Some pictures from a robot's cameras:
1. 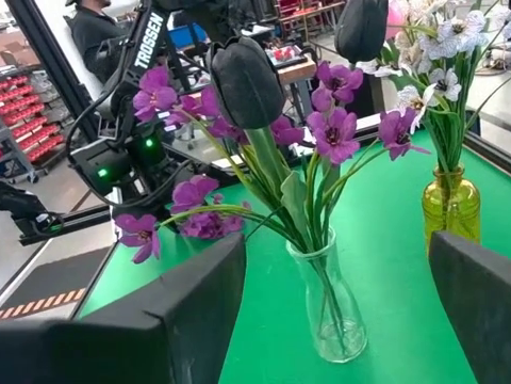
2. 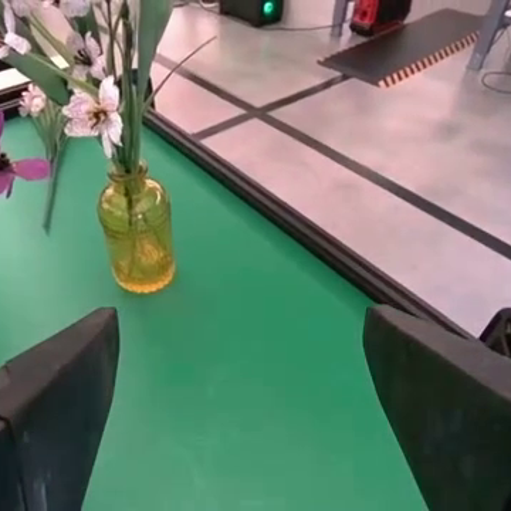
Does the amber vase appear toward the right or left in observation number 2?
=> Left.
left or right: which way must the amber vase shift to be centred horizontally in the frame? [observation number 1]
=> Left.
